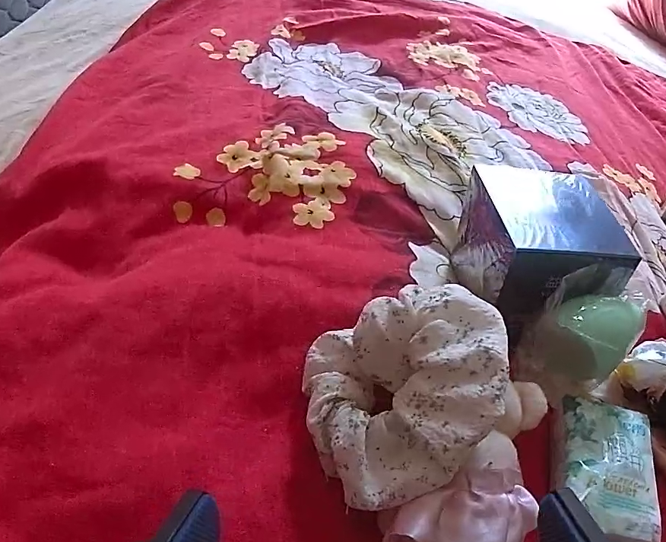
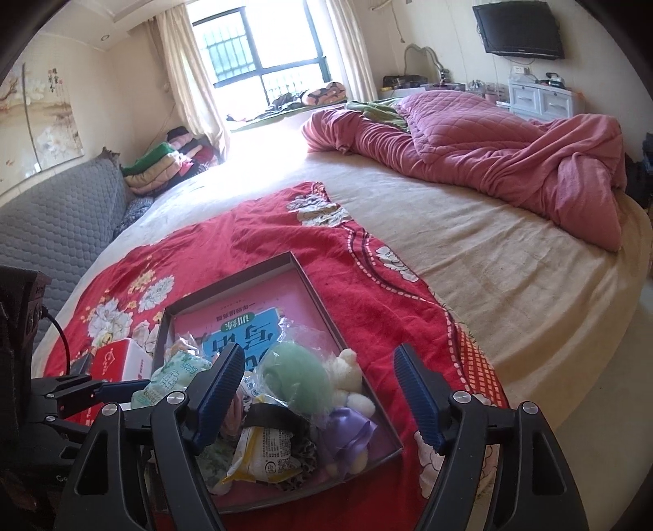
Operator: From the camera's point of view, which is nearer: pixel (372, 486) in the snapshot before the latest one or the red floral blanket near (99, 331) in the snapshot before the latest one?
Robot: pixel (372, 486) in the snapshot before the latest one
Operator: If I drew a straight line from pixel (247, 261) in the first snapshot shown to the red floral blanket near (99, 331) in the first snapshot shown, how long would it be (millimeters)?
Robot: 84
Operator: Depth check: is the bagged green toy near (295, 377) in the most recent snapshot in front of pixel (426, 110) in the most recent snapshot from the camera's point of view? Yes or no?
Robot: Yes
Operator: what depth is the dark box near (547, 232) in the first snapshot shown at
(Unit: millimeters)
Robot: 205
